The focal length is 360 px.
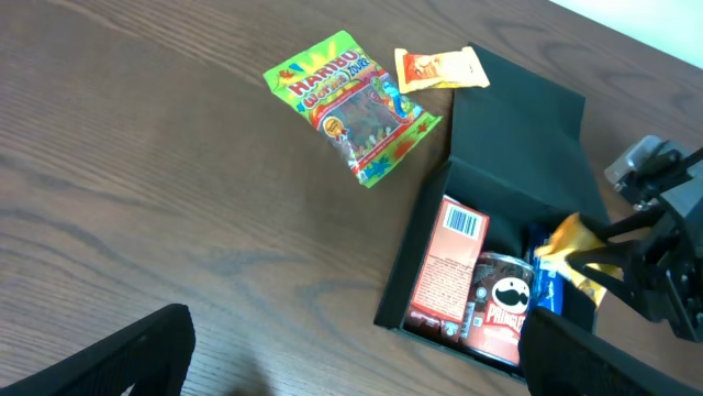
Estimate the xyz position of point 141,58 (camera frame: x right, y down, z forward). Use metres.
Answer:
(-0.256, -0.168, 0.423)

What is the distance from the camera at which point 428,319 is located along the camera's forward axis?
1.160 ft

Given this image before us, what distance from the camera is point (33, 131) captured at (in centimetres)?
37.9

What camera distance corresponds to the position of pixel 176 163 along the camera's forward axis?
39.8cm

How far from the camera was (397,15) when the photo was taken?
511 millimetres

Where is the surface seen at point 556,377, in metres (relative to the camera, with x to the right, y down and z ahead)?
(0.045, 0.040, 0.079)

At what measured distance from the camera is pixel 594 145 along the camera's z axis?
51.4cm

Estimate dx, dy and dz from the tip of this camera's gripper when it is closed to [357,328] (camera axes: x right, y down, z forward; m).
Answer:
(0.004, 0.107, 0.292)

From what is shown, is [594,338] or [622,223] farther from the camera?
[622,223]

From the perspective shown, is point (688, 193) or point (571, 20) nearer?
point (688, 193)

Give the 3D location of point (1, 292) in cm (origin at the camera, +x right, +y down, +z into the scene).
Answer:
(-33.5, 8.8, 33.6)

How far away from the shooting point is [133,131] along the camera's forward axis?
39.9 cm

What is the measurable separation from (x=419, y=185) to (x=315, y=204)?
0.13 metres

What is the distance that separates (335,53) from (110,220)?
0.32 meters

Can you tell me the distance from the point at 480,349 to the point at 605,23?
0.58 meters

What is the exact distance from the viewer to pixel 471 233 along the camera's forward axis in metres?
0.38

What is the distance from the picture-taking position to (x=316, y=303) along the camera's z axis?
38.6 cm

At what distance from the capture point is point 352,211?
1.378 feet

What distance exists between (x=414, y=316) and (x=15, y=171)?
0.43 metres

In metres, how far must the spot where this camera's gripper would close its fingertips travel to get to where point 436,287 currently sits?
0.28

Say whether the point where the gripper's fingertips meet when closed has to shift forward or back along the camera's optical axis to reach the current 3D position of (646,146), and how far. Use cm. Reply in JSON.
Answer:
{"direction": "forward", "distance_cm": 15.7}

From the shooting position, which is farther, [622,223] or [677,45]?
[677,45]

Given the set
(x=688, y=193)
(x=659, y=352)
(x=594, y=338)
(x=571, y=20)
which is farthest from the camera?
(x=571, y=20)

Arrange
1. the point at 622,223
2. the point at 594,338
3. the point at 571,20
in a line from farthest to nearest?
1. the point at 571,20
2. the point at 622,223
3. the point at 594,338

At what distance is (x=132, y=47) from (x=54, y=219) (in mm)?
216

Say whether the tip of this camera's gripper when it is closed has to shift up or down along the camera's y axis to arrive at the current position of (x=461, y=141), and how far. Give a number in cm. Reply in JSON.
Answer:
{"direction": "up", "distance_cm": 9.8}

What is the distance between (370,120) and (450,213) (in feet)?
0.48
